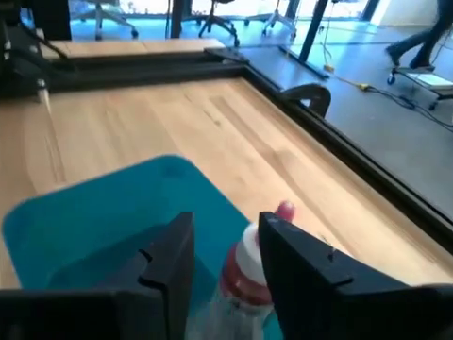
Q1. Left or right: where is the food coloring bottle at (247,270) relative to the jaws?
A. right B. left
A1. A

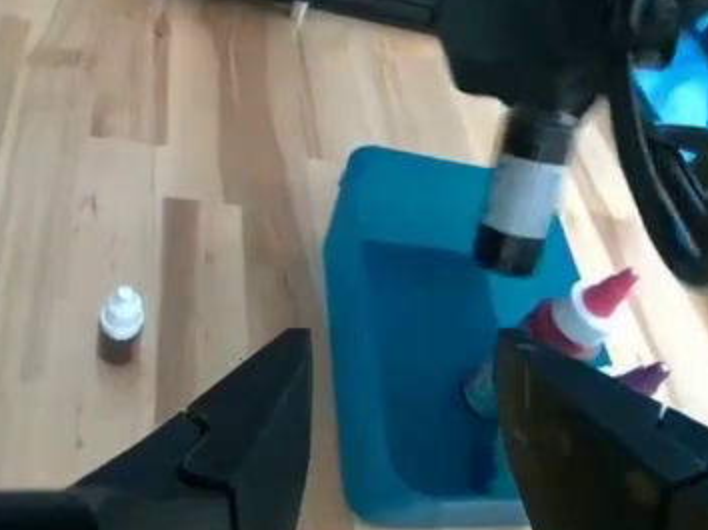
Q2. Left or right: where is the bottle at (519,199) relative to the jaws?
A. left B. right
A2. B

